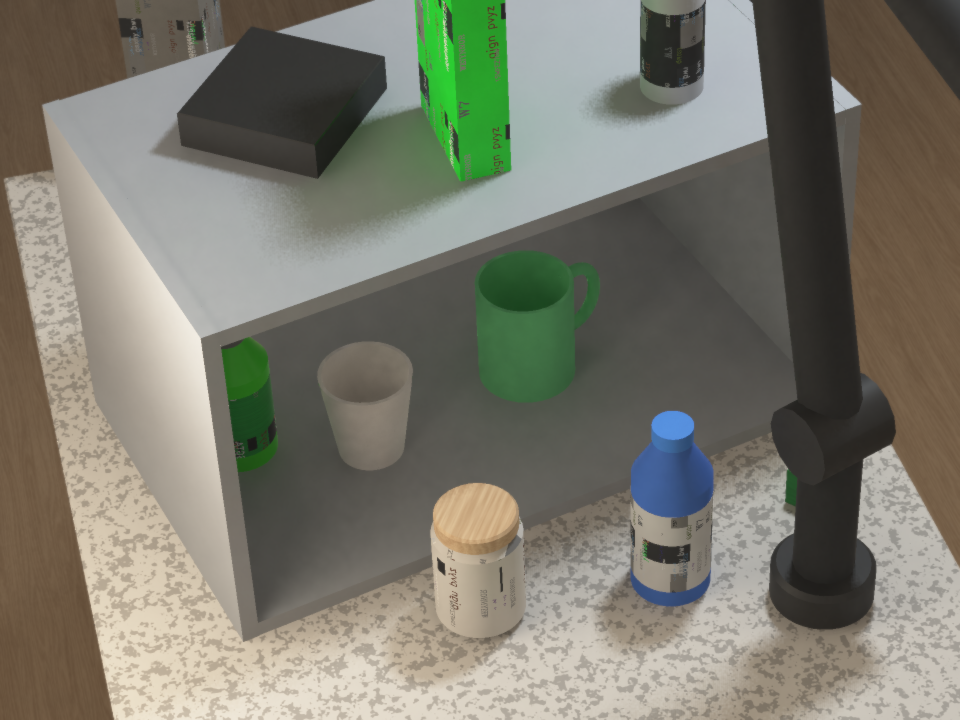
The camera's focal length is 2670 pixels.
> How far is the mug at [529, 323] from me, looking through this camera? A rough figure will do.
The camera is 206 cm from the mug at [529, 323].
> How long would a straight line from the spot at pixel [720, 295] to the bottle at [671, 515] be? A rough figure will do.
Best guess: 35 cm.
> distance camera the box at [283, 102]
A rough figure will do.
190 cm or so.
> Could you estimate how far the spot at pixel [720, 295] is from the camera? A rough figure will do.
The depth is 220 cm.
> distance the box at [283, 102] and the mug at [529, 323]
A rough figure will do.
The distance is about 29 cm.
